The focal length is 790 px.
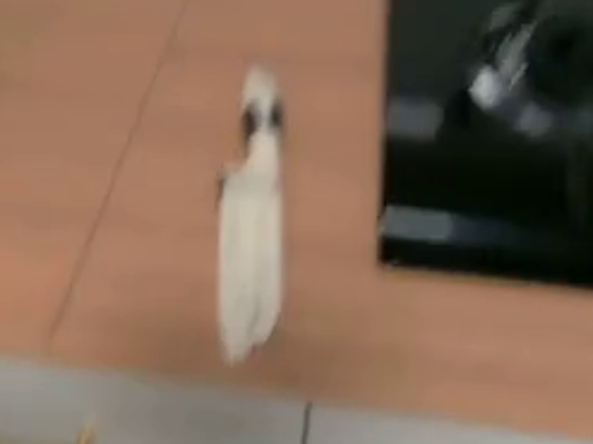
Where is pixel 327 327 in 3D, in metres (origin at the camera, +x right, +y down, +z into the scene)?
(0.017, 0.065, 0.495)

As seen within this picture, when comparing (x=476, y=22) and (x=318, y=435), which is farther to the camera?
(x=476, y=22)

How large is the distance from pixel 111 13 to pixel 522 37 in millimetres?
367

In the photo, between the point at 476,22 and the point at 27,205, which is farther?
the point at 476,22

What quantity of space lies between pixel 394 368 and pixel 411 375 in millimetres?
10

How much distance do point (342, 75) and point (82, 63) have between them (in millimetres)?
222

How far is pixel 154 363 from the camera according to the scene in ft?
1.54

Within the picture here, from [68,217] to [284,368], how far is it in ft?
0.62

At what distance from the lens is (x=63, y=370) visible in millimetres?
461

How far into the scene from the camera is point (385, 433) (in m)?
0.45

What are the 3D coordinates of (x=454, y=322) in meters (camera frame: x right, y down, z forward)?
(0.096, 0.062, 0.502)

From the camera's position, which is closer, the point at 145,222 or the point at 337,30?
the point at 145,222

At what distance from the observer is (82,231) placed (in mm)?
532

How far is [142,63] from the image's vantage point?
0.66m

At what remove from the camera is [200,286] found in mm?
507

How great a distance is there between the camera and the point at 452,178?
582mm

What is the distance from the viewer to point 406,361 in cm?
48.4
